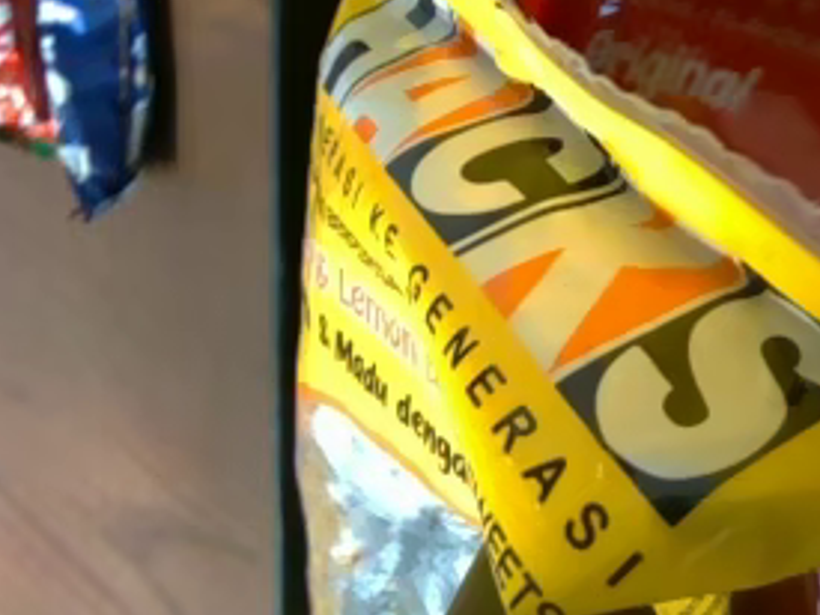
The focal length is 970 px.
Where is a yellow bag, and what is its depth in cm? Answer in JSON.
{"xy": [618, 338], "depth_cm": 8.9}
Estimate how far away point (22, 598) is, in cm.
47.2
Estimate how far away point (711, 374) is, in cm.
8.6
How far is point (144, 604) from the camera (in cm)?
39.7
